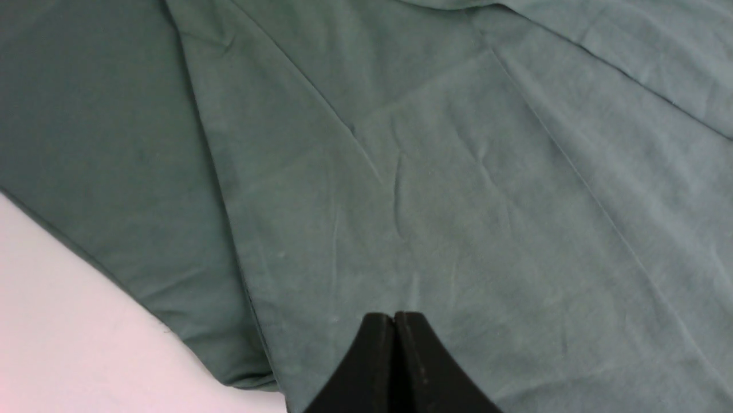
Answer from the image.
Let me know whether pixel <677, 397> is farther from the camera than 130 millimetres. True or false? True.
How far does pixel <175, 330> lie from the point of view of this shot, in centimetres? About 23.9 centimetres.
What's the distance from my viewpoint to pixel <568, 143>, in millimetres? 302 millimetres or so.
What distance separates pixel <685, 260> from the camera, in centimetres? I'd estimate 29.9 centimetres.
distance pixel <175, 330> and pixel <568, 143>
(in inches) 9.2 inches or so.
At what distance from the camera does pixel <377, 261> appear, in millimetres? Approximately 263 millimetres.
